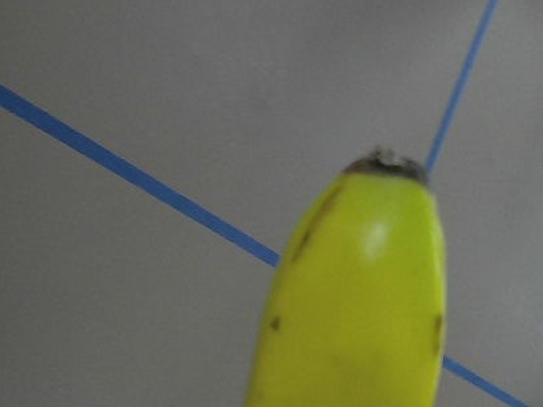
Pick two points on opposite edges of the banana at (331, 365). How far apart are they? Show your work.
True size ≈ 4.0 cm
Opposite edges: (258, 350), (436, 388)
Size in pixels = √((436 - 258)² + (388 - 350)²) = 182 px
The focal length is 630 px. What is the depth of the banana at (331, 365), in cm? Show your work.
Depth = focal length · true size / size in pixels = 630 · 4.0 / 182 = 13.8 cm
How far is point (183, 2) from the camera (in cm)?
38.8
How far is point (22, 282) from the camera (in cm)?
35.4
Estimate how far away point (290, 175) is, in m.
0.453
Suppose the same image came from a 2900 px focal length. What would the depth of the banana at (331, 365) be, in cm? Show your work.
Depth = focal length · true size / size in pixels = 2900 · 4.0 / 182 = 63.7 cm
